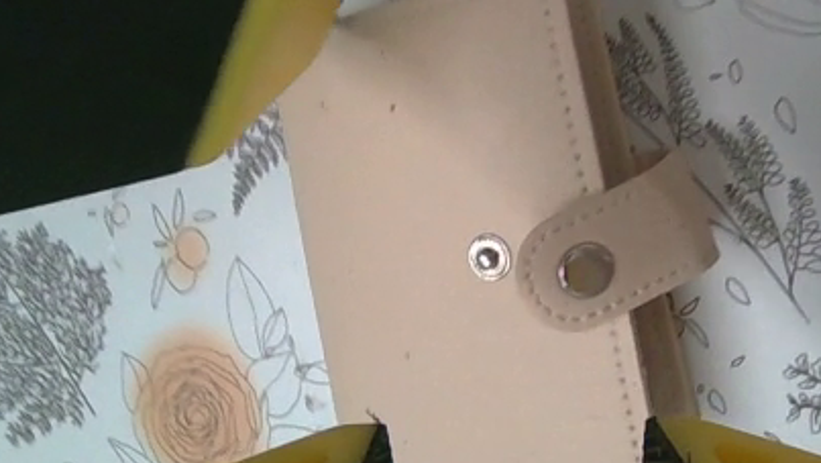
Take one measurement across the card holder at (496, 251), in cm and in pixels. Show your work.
Real span ≈ 8.2 cm
Opposite edges: (314, 291), (705, 216)
Apparent span = √((705 − 314)² + (291 − 216)²) = 398 px
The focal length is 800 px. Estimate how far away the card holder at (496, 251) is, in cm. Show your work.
Depth = focal length × real span ÷ apparent span = 800 × 8.2 ÷ 398 = 16.5 cm
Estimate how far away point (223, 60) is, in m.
0.111
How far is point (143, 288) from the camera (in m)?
0.209
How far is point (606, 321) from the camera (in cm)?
14.2
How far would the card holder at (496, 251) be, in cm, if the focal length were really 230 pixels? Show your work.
Depth = focal length × real span ÷ apparent span = 230 × 8.2 ÷ 398 = 4.7 cm
